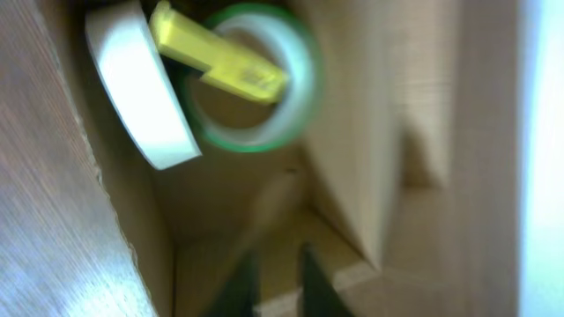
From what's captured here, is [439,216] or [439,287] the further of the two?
[439,287]

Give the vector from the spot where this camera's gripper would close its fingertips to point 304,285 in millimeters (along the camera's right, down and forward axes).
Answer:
(7, -2, -22)

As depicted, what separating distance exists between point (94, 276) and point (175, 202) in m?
0.089

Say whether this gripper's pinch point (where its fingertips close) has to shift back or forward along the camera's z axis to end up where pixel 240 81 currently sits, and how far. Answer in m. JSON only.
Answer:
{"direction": "forward", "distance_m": 0.096}

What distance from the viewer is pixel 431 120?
298mm

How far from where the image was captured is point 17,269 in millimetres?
213

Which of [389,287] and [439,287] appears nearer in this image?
[389,287]

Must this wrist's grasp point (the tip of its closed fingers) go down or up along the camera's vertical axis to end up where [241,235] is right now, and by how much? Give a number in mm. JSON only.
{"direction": "down", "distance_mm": 37}

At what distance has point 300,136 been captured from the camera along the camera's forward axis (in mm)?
258

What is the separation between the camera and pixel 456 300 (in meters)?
0.404

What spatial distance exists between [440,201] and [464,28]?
0.189m

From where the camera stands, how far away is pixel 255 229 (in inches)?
10.53

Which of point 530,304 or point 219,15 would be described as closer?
point 219,15

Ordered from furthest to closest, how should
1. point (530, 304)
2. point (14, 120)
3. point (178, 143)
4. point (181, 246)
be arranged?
point (530, 304) > point (181, 246) > point (14, 120) > point (178, 143)

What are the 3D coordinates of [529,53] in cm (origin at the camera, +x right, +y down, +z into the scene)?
(27.9, -11.7, 31.7)

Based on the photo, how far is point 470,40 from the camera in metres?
0.286

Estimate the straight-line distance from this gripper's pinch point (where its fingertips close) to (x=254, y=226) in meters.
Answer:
0.176

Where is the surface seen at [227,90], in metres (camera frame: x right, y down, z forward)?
(-0.040, -0.053, 0.224)

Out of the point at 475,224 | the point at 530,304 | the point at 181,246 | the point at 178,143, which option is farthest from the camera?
the point at 530,304

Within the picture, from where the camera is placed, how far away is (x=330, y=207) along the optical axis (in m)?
0.260

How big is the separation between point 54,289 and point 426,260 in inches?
15.36

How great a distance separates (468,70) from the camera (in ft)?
0.971

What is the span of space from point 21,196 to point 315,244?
224mm

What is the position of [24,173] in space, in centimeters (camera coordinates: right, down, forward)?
(-17.8, 1.1, 19.8)

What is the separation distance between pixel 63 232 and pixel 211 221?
0.361ft

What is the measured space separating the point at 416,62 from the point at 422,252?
0.228 meters

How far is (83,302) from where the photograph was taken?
235mm
